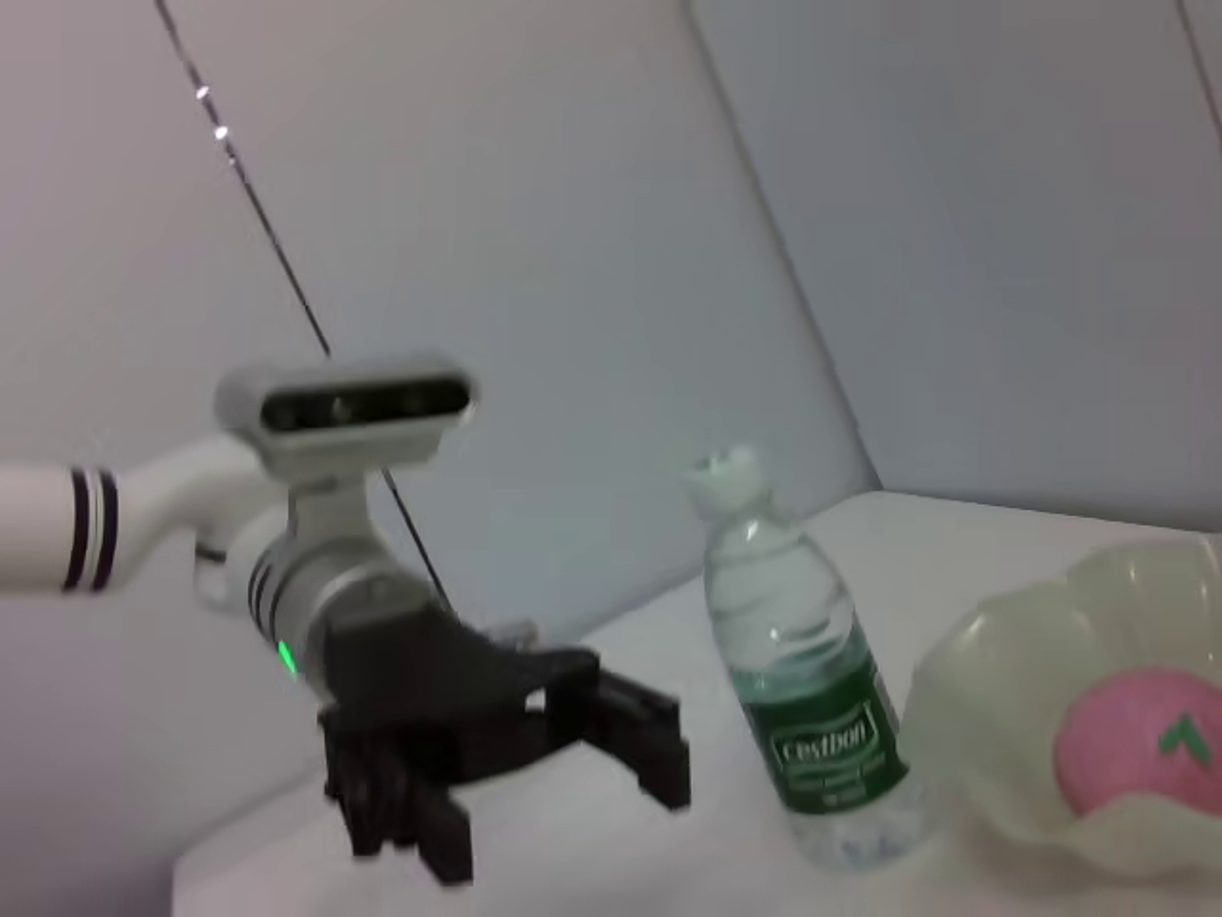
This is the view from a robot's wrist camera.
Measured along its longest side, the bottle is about 17.7 centimetres.
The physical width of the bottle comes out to 5.7 centimetres.
